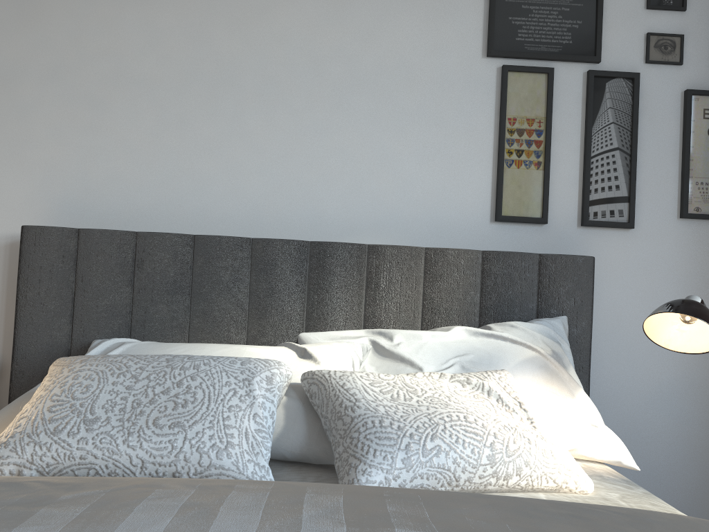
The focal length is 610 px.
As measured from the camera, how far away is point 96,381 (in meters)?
1.16

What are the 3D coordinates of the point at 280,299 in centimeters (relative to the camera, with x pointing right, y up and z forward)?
(-21, -6, 178)

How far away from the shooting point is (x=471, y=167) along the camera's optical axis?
6.46 ft

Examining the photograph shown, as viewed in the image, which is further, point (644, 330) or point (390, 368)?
point (390, 368)

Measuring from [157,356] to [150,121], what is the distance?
100 centimetres

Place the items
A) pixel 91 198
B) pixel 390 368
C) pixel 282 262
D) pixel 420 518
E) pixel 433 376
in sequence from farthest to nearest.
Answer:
pixel 91 198
pixel 282 262
pixel 390 368
pixel 433 376
pixel 420 518

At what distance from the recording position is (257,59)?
1971 millimetres

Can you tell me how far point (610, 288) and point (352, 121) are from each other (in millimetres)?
983

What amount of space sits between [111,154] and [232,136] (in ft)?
1.28

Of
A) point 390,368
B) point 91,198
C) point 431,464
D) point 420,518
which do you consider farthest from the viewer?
point 91,198

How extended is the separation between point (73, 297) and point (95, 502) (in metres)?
1.15

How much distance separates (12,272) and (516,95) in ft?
5.56

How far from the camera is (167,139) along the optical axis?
6.42 feet

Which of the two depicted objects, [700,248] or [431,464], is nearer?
[431,464]

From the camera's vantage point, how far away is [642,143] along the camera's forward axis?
198 cm

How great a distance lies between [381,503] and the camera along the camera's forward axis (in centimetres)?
81

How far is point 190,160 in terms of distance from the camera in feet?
6.42

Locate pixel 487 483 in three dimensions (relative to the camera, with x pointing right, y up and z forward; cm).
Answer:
(24, -38, 113)

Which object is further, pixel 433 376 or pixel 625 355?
pixel 625 355

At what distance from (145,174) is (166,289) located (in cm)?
42

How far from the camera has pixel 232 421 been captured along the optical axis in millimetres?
1109

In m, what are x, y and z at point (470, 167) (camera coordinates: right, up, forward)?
(0.37, 0.35, 1.97)

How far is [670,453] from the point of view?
1.95 meters
